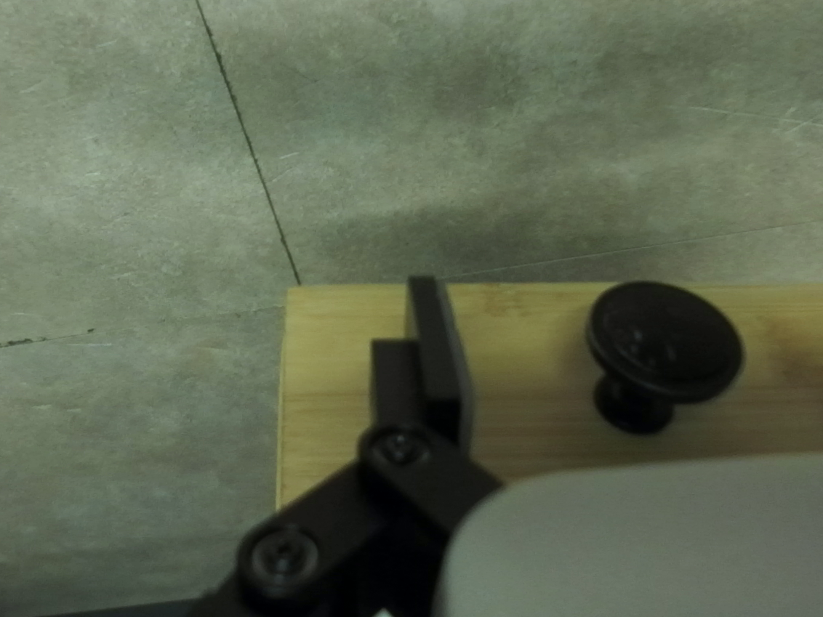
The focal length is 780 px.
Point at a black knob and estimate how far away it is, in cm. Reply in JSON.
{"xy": [661, 338], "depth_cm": 15.7}
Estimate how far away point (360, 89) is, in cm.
25.1
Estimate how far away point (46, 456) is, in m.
0.414
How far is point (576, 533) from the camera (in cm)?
7.5
